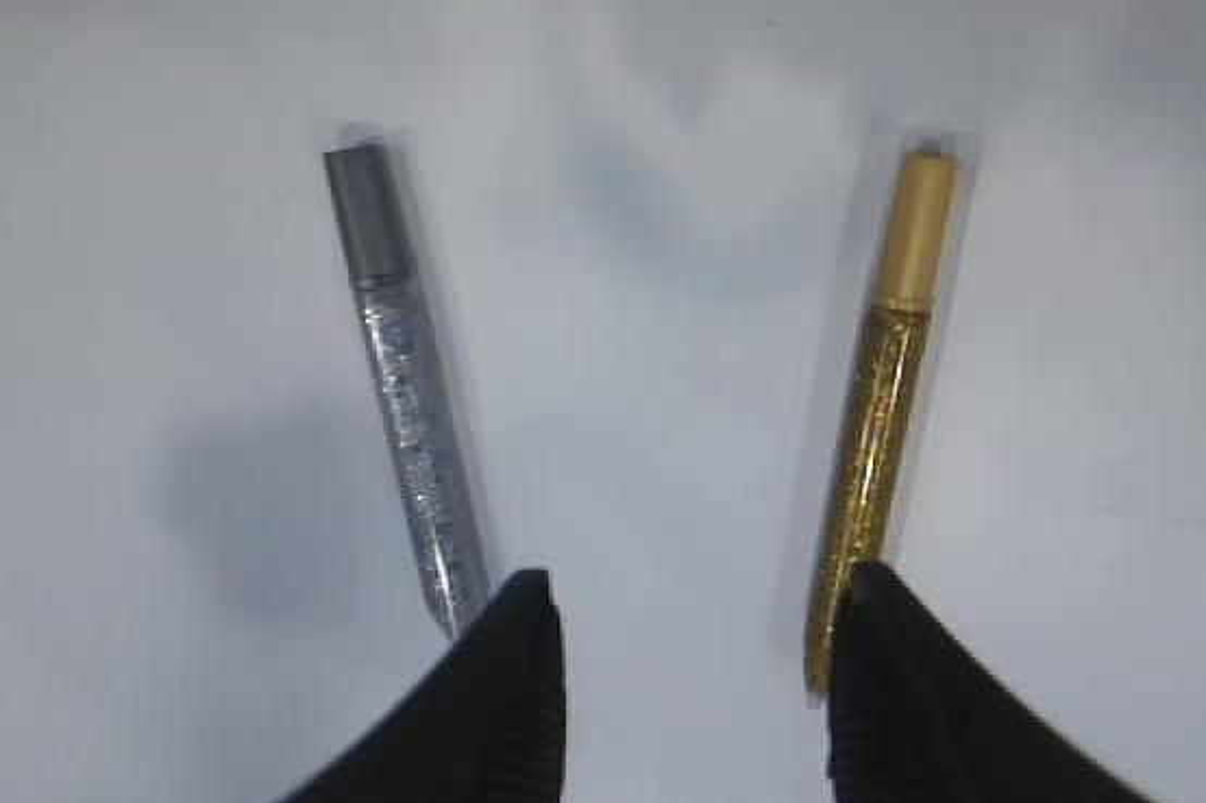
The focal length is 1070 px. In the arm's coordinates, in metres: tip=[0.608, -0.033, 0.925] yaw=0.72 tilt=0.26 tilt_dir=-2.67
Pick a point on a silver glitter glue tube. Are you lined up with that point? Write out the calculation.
Silver glitter glue tube: pixel (408, 381)
Spot straight below the gripper: (823, 285)
Error right in the picture ~ -0.098 m
Error up in the picture ~ -0.028 m
Picture right, in the arm's axes = (cos(yaw), sin(yaw)) = (cos(0.72), sin(0.72)) = (0.752, 0.659)
Picture up, in the arm's axes = (-sin(yaw), cos(yaw)) = (-0.659, 0.752)
Move = error right * picture right + error up * picture up = -0.098 * (0.752, 0.659) + (-0.028) * (-0.659, 0.752) = (-0.055, -0.086) m
New position = tip + move = (0.608, -0.033) + (-0.055, -0.086) = (0.553, -0.119) m
Distance to move = sqrt((-0.055)**2 + (-0.086)**2) = 0.102 m
Lined up (within 0.02 m)? 0.102 >= 0.02, so no
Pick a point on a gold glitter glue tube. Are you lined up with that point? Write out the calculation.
Gold glitter glue tube: pixel (893, 338)
Spot straight below the gripper: (823, 285)
Error right in the picture ~ 0.017 m
Error up in the picture ~ -0.007 m
Picture right, in the arm's axes = (cos(yaw), sin(yaw)) = (cos(0.72), sin(0.72)) = (0.752, 0.659)
Picture up, in the arm's axes = (-sin(yaw), cos(yaw)) = (-0.659, 0.752)
Move = error right * picture right + error up * picture up = 0.017 * (0.752, 0.659) + (-0.007) * (-0.659, 0.752) = (0.017, 0.006) m
New position = tip + move = (0.608, -0.033) + (0.017, 0.006) = (0.625, -0.027) m
Distance to move = sqrt(0.017**2 + 0.006**2) = 0.018 m
Lined up (within 0.02 m)? 0.018 < 0.02, so yes
